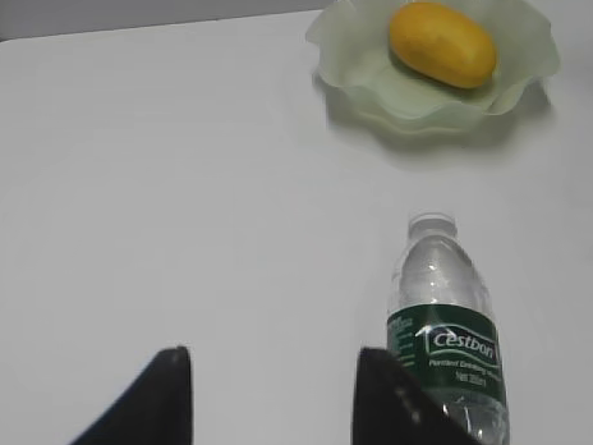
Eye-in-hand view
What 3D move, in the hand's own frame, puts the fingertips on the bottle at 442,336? 0.096 m right, then 0.104 m down, then 0.193 m forward
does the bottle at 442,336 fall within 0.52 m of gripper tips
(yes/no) Yes
